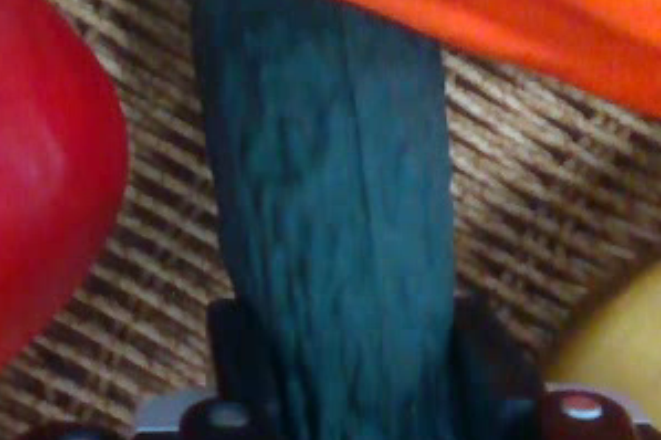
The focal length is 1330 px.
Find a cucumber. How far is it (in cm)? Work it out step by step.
Location: (334, 224)
Endpoints: (229, 267), (454, 235)
Size in pixels = √((454 − 229)² + (267 − 235)²) = 227 px
Physical size ≈ 3.1 cm
Depth = focal length × physical size ÷ size in pixels = 1330 × 3.1 ÷ 227 = 18.2 cm
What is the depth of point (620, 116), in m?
0.259
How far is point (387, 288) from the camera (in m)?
0.174
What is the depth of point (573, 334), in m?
0.220
